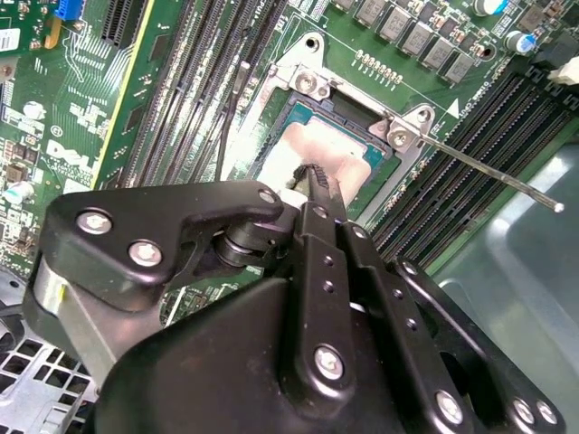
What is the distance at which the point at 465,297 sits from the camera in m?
0.17

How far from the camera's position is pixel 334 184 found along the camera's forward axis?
0.16m

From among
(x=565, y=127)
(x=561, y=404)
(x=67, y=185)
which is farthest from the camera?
(x=67, y=185)

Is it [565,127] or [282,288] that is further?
[565,127]

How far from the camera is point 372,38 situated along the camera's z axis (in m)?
0.14

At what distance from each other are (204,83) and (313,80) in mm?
45

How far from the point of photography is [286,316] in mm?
79

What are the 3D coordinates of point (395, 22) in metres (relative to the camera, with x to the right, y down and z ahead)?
(0.040, -0.071, 0.131)

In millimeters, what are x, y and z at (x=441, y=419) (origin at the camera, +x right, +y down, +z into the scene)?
(27, 36, 62)

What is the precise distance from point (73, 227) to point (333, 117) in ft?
0.36

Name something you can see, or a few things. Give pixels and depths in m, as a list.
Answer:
- thin lever rod (489,172): 0.111 m
- cpu (312,144): 0.154 m

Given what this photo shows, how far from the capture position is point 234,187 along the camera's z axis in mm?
112

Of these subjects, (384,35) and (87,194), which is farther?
(384,35)

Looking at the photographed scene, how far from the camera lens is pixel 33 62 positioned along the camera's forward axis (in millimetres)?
148

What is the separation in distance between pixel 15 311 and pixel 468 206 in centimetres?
25.2

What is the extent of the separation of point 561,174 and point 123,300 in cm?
18.3

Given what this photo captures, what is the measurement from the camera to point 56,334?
8.0 cm

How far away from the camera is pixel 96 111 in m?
0.16
